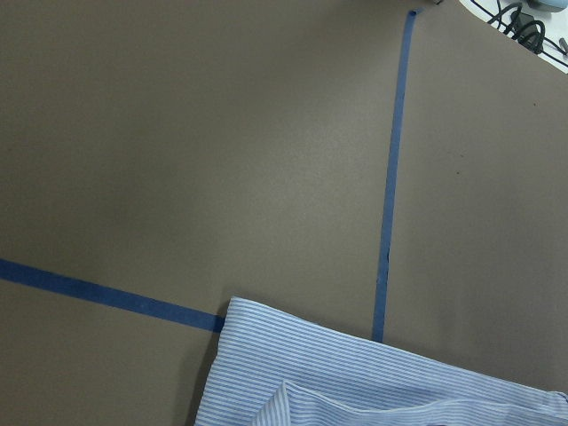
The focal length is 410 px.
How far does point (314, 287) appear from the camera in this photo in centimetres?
29.1

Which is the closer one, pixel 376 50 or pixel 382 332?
pixel 382 332

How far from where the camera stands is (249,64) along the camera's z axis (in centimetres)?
32.1

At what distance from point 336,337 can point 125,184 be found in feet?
0.559

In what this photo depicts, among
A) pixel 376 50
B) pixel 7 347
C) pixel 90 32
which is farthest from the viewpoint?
pixel 376 50

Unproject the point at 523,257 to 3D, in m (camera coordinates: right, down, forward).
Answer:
(0.225, 0.040, 0.389)

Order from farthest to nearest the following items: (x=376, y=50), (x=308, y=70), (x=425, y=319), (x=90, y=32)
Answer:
(x=376, y=50) > (x=308, y=70) > (x=425, y=319) > (x=90, y=32)

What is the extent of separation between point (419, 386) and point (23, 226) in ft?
0.903

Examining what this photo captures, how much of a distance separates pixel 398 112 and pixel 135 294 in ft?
0.887

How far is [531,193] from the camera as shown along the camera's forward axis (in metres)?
0.421

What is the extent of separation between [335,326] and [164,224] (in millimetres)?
136

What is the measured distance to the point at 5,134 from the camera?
0.775 feet

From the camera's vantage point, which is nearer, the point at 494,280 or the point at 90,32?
the point at 90,32

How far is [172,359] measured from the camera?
240 millimetres

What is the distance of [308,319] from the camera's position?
0.928 ft

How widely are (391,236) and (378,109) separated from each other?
0.115m

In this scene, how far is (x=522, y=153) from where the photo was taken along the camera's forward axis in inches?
17.09

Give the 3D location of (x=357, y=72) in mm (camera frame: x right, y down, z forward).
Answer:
(65, -127, 366)

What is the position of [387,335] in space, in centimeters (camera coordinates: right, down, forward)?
(7.6, 8.9, 30.6)

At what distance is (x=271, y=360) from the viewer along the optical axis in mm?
259

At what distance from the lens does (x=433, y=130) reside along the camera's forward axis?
385 millimetres

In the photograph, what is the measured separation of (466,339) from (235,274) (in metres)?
0.200

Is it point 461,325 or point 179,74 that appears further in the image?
point 461,325
